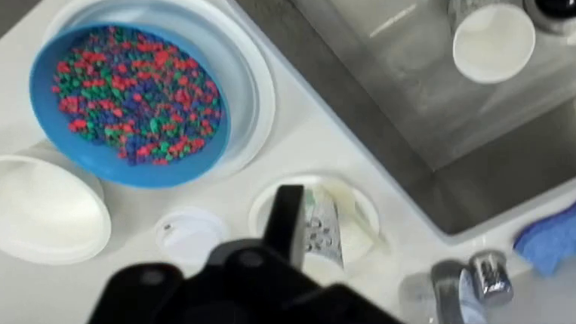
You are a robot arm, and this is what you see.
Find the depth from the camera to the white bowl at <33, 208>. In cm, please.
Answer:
68.0 centimeters
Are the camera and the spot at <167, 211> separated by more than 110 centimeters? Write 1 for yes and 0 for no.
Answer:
0
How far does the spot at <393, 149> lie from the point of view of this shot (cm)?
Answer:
73.7 centimeters
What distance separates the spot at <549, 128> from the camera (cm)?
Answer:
70.5 centimeters
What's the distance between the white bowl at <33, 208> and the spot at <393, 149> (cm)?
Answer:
44.5 centimeters
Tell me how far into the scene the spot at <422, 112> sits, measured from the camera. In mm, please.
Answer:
762 millimeters
